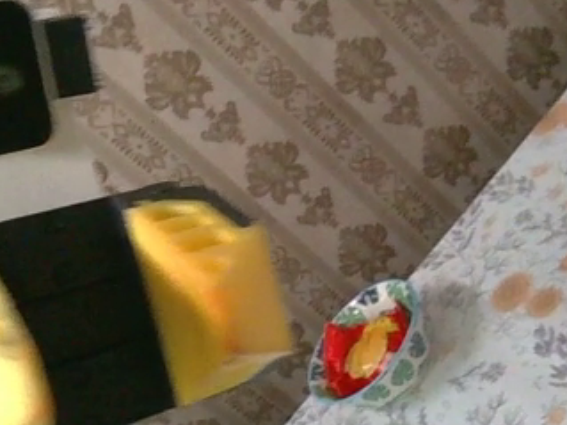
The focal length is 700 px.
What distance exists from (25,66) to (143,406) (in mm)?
103

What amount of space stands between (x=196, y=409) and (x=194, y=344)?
2.021ft

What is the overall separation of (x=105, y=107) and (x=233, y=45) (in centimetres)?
14.0

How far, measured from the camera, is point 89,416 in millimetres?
197

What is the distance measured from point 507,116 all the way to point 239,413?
447 millimetres

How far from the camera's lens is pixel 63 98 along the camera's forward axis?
0.201 meters

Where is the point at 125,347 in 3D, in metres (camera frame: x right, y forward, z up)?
(-0.047, 0.204, -0.040)

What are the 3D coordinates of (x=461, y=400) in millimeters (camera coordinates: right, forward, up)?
(134, 517, -142)

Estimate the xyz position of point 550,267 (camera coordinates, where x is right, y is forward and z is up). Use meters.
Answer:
(0.209, 0.543, -0.043)

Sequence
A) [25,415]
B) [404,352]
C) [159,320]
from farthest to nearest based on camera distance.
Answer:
[404,352], [159,320], [25,415]

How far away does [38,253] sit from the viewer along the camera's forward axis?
0.645 ft

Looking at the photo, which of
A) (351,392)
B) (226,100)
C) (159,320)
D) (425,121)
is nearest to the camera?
(159,320)

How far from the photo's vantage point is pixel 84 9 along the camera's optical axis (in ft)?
2.167

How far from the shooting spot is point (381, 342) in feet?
1.873

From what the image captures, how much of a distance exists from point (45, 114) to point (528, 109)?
0.691 metres

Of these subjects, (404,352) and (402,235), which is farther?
(402,235)

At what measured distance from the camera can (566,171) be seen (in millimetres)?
614

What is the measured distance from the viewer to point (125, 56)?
67.6 cm

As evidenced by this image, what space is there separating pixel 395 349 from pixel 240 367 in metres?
0.431

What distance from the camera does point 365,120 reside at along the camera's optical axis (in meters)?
0.747

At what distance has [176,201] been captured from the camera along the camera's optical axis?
0.194 meters

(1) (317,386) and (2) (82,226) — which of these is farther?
(1) (317,386)

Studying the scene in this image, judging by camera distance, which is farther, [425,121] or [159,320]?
[425,121]
